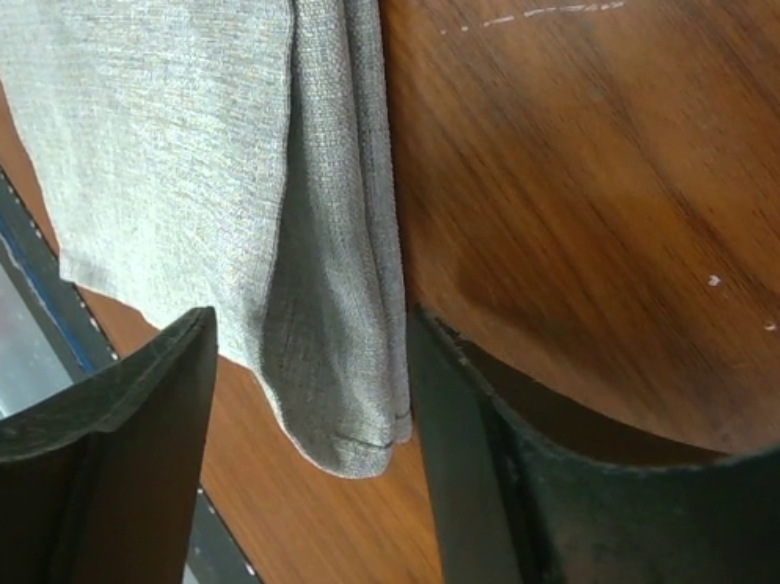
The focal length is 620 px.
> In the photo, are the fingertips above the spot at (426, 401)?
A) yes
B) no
A)
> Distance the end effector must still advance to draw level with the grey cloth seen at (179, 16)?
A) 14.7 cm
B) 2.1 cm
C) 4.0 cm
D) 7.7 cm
D)
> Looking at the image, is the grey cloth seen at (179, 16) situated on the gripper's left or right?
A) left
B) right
A)
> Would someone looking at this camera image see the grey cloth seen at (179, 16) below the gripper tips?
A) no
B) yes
A)
